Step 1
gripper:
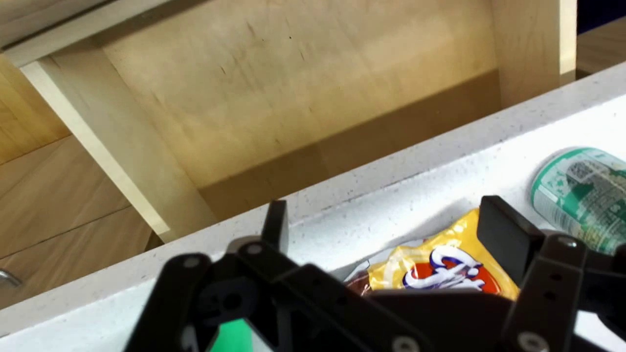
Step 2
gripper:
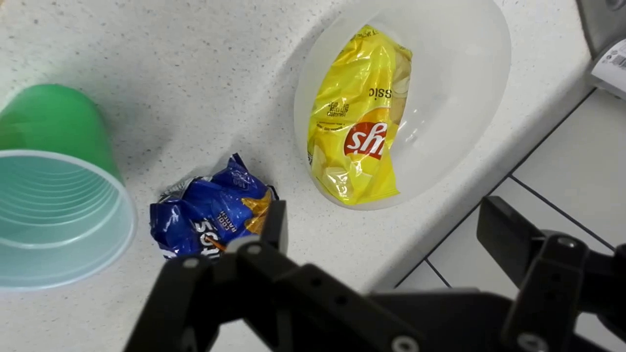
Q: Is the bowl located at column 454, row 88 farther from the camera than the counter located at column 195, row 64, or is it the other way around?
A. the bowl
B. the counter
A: A
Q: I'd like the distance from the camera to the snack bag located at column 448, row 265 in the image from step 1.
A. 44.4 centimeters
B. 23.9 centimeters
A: B
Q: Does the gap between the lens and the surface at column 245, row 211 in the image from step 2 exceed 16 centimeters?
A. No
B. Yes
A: B
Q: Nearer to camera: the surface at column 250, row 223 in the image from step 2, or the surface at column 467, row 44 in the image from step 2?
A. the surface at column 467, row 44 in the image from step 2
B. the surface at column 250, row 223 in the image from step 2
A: B
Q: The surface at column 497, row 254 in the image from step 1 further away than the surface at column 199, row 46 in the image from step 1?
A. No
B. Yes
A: A
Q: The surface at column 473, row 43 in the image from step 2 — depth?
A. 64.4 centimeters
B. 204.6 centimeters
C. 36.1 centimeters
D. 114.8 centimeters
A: C
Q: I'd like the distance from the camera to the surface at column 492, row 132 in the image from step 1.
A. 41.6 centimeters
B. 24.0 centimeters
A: B
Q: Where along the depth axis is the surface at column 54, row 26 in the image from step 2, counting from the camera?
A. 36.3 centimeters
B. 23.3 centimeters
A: B
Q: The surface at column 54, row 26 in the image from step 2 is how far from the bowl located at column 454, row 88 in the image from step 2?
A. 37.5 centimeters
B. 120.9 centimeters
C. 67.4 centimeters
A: A
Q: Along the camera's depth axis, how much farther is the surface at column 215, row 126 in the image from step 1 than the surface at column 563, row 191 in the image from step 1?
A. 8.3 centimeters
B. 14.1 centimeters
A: B
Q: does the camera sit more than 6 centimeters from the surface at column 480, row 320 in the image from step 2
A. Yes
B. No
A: A
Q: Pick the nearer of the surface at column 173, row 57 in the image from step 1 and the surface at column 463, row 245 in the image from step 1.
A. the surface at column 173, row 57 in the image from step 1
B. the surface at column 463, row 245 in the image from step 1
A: B
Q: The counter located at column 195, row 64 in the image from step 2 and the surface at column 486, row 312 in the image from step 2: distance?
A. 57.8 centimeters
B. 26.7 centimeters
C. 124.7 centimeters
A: B
